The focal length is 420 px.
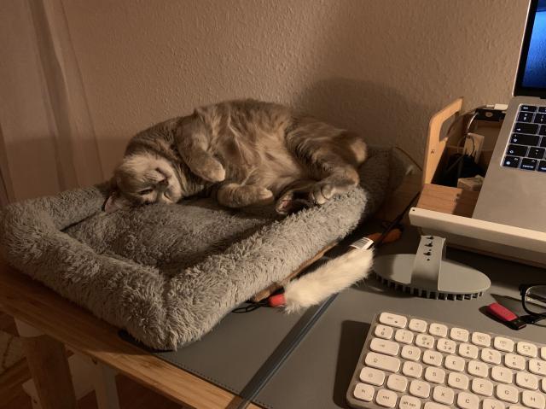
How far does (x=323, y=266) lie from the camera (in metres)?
0.72

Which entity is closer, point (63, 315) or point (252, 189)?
point (63, 315)

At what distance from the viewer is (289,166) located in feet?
3.72

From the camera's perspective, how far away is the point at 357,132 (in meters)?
1.21

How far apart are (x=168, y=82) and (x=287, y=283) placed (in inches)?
43.2

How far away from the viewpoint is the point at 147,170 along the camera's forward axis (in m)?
1.13

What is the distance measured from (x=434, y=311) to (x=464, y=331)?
0.09 metres

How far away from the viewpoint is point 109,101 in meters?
1.75

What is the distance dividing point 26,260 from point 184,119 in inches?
23.9

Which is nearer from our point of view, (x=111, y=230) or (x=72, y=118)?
(x=111, y=230)

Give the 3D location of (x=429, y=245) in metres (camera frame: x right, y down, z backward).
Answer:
(0.27, 0.07, -0.71)

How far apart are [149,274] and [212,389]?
0.20 metres

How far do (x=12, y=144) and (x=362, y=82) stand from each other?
141 cm

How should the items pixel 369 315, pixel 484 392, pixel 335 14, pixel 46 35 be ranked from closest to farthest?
pixel 484 392, pixel 369 315, pixel 335 14, pixel 46 35

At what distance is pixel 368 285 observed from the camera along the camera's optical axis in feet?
2.35

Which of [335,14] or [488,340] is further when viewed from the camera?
[335,14]

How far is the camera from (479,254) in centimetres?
79

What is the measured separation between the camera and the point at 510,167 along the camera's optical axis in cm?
73

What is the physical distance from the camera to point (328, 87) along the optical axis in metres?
1.21

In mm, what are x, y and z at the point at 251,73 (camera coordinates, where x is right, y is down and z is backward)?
(-70, -418, -1339)

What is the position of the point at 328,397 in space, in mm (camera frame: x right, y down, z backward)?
(65, 229, -496)

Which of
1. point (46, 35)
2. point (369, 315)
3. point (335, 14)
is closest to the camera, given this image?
point (369, 315)

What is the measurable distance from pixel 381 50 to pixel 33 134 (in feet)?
4.69
